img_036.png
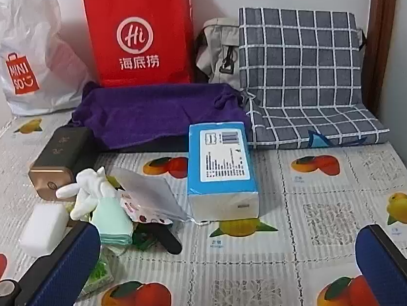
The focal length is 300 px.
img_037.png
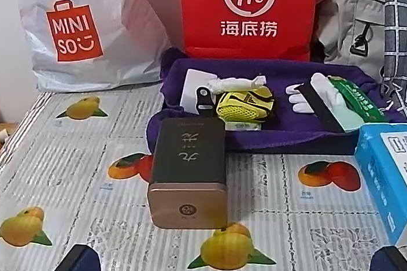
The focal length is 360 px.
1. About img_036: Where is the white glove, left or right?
left
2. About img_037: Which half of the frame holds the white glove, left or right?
right
